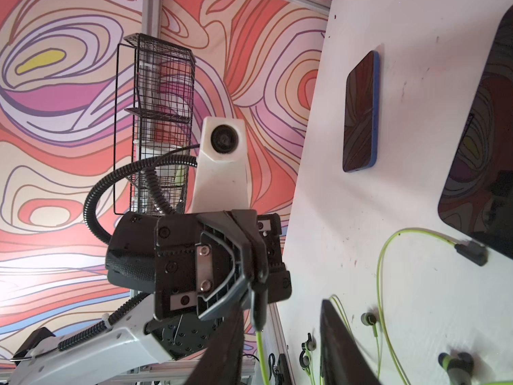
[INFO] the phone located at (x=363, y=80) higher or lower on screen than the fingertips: Higher.
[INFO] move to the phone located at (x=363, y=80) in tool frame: Right by 11.1 cm, up by 6.5 cm, forward by 29.0 cm.
